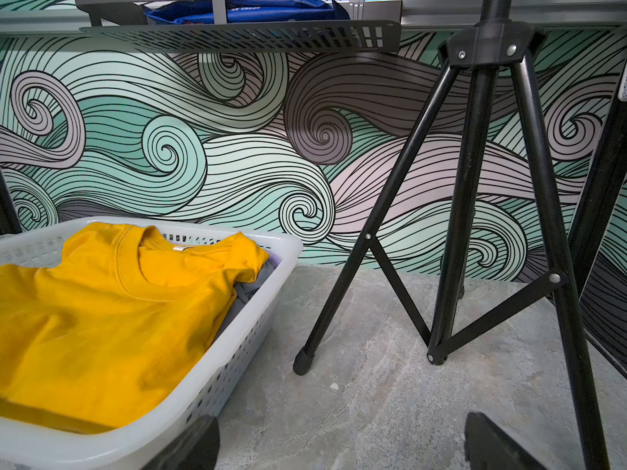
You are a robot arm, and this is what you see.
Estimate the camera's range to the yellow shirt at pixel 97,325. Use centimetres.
25.9

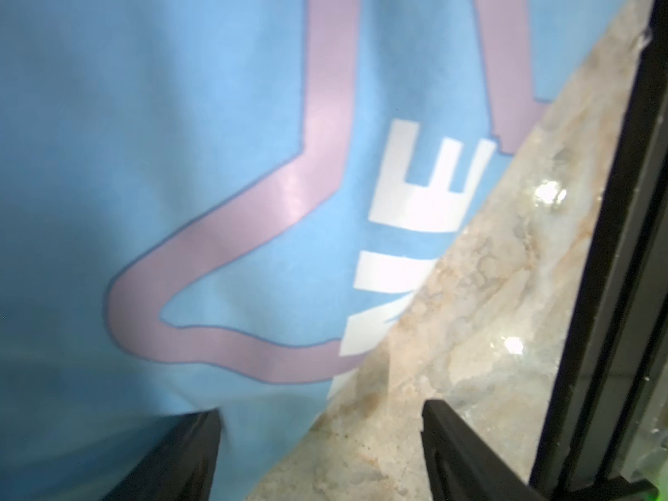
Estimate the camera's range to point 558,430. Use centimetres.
15.1

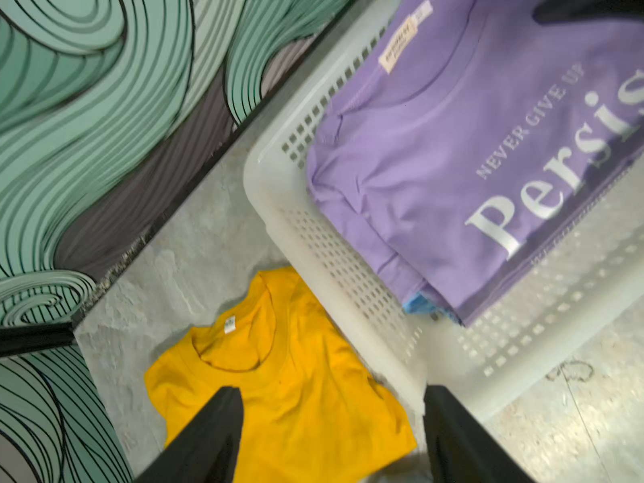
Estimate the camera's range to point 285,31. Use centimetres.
35.9

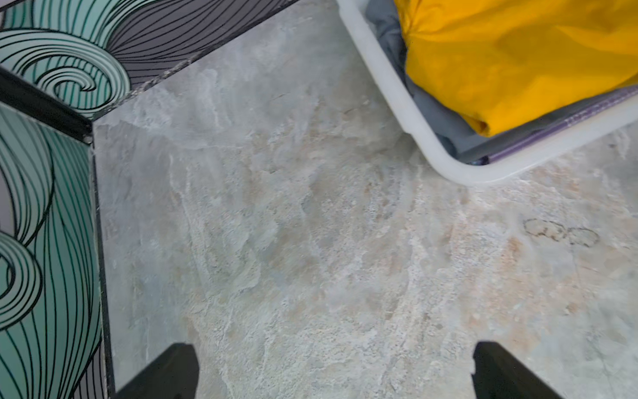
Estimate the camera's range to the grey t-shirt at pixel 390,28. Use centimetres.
29.2

